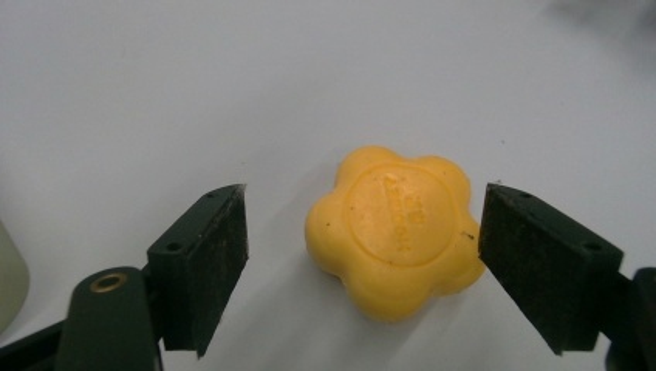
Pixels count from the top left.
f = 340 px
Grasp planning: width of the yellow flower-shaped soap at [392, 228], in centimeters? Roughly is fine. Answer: My estimate is 6 cm.
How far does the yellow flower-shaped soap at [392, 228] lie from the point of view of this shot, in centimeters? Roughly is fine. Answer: I'd say 12 cm.
